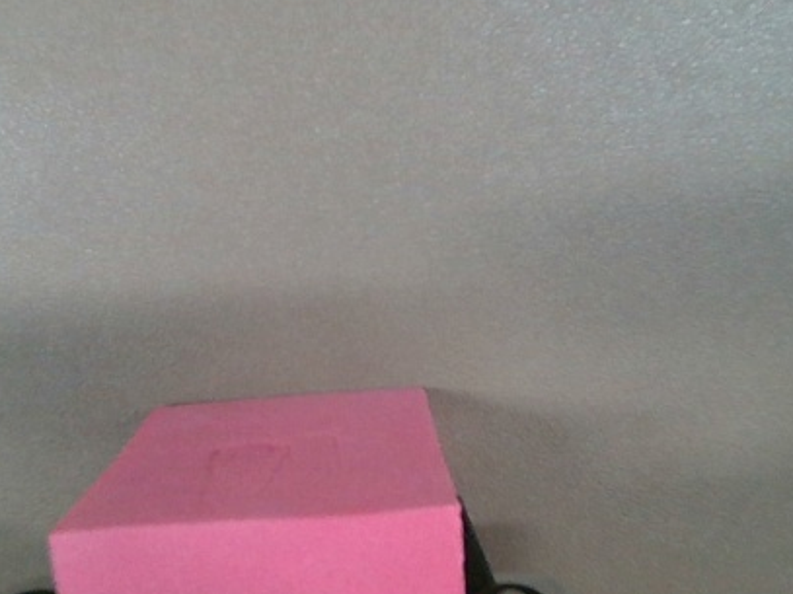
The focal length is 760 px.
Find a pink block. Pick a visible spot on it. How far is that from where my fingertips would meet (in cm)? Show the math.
Where the fingertips would meet: pixel (292, 526), depth ≈ 16.4 cm
Pink block: pixel (262, 561), depth ≈ 10.3 cm
Ahead = object depth - fingertip depth = 10.3 - 16.4 = -6.1 cm
Right of the fingertips ≈ 0.0 cm
Down from the fingertips ≈ -1.7 cm
Distance = √(ahead² + right² + down²) = √((-6.1)² + 0.0² + (-1.7)²) = 6.3 cm
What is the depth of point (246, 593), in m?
0.104
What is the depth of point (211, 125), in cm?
16.2
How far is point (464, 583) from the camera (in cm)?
11.7
